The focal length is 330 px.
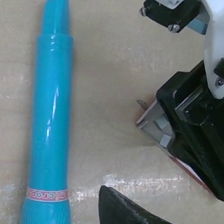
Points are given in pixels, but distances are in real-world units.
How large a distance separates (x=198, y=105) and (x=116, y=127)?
13.5cm

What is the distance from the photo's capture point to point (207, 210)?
1.177ft

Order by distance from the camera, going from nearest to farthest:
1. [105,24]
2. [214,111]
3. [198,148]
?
[214,111], [198,148], [105,24]

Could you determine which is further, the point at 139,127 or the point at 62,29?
the point at 139,127

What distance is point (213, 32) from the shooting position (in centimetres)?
17.9

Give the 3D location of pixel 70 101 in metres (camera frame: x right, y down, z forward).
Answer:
(-0.036, -0.009, 0.287)

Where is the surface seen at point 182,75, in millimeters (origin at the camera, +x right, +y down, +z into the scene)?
(40, -21, 217)

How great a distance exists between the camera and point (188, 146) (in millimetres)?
277

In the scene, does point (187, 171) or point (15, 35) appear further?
point (187, 171)

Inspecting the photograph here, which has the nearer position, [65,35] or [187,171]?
[65,35]

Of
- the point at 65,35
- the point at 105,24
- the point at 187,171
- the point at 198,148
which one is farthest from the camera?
the point at 187,171

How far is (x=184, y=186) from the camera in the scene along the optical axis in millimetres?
350

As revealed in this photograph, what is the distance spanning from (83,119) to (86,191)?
0.226ft

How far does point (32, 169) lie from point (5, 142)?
0.140 feet

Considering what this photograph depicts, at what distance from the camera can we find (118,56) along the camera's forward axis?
12.78 inches

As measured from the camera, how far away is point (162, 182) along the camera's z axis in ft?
1.122

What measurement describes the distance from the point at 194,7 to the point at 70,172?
0.188 metres

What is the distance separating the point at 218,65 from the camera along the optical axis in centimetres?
19.5

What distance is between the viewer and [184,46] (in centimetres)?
34.5

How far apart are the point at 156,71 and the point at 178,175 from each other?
0.104 metres

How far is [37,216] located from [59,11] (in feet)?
0.563

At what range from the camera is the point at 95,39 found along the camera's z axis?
31.7cm

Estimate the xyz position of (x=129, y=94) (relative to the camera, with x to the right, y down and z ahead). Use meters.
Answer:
(0.015, -0.016, 0.329)
